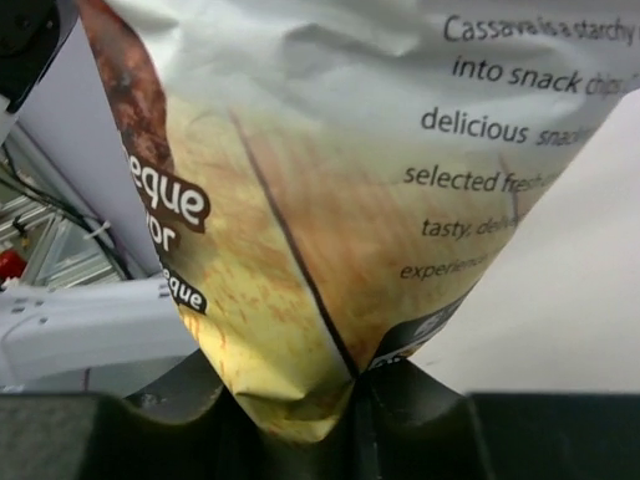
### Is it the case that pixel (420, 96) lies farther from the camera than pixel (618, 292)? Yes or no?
No

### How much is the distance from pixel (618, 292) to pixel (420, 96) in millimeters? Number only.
449

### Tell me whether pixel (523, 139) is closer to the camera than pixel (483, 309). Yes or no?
Yes

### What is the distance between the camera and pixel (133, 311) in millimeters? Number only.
353

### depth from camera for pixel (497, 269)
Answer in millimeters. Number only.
504

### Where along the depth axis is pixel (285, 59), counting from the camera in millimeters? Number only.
62

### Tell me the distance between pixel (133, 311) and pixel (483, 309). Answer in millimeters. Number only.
318

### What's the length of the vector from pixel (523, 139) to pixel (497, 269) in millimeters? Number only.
463

